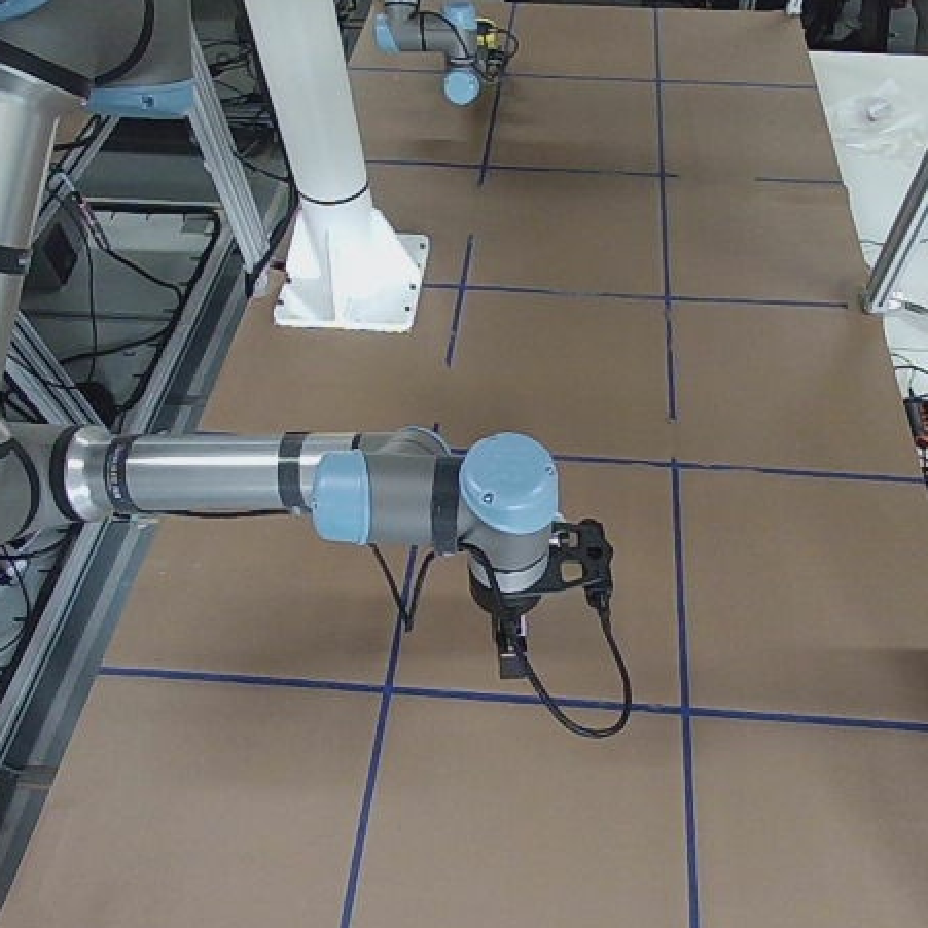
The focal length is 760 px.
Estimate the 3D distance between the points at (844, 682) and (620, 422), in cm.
52.9
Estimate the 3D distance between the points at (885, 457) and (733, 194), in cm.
72.9
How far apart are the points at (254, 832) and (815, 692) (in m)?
0.740
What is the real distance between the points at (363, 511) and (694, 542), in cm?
68.1
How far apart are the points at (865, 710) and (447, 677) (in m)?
0.558
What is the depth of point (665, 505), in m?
1.194
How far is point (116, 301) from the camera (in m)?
2.502
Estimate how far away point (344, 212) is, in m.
1.293
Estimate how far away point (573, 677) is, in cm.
103.1
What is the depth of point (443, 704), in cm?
101.0
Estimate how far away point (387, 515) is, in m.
0.594
